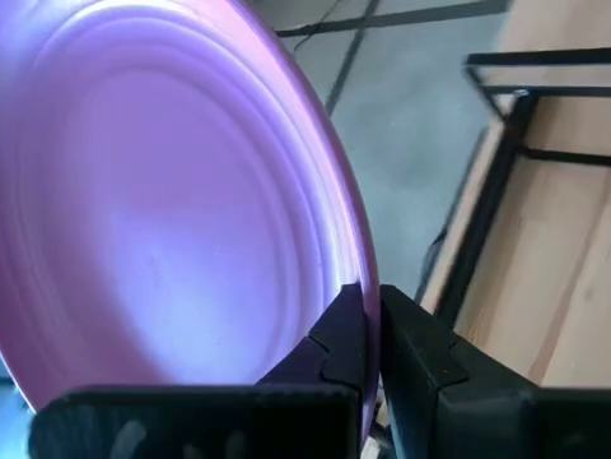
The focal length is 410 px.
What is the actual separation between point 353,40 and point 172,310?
2202mm

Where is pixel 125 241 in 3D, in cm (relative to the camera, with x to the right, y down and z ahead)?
(-7.1, 0.5, 16.8)

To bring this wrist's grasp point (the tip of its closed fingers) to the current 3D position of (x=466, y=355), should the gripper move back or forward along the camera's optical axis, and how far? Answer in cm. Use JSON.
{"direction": "back", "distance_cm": 4.2}

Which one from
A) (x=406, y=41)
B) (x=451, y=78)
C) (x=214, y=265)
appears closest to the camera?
(x=214, y=265)

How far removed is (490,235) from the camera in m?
0.431

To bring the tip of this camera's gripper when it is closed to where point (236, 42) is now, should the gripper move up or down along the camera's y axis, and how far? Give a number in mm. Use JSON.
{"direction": "up", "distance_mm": 68}

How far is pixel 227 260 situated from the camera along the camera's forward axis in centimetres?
14.2

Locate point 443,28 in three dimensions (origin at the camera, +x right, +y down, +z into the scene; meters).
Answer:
(0.585, -0.849, 1.700)

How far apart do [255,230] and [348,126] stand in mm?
1848

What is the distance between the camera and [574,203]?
38.4 cm

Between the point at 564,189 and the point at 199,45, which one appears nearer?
the point at 199,45

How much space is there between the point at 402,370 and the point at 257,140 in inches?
3.07

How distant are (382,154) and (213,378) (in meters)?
1.637

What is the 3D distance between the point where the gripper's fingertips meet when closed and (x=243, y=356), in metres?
0.059

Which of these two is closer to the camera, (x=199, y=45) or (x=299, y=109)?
(x=299, y=109)

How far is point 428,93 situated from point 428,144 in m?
0.241

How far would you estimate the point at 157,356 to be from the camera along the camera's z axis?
6.69 inches

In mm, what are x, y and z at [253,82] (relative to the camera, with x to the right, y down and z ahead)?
(-14, -40, 113)

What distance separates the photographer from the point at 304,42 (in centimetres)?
240.1

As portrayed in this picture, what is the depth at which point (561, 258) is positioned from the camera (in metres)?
0.377

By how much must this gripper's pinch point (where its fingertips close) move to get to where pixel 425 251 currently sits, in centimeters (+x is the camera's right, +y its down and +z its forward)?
(40.8, 5.9, 132.3)

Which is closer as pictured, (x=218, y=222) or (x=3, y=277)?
(x=218, y=222)

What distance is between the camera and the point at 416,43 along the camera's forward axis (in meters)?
1.784

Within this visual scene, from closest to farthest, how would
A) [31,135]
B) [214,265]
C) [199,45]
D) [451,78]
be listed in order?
[199,45] → [214,265] → [31,135] → [451,78]

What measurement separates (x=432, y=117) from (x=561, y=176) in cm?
127.4

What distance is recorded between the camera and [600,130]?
1.274 ft

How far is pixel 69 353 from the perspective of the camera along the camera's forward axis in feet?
0.629
